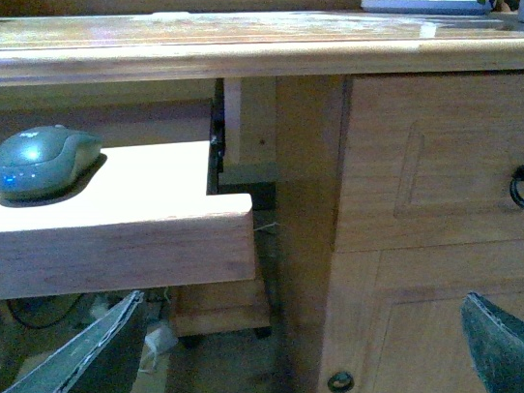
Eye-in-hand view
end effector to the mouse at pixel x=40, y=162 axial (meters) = 0.15
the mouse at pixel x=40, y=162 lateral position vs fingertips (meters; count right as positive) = -0.15
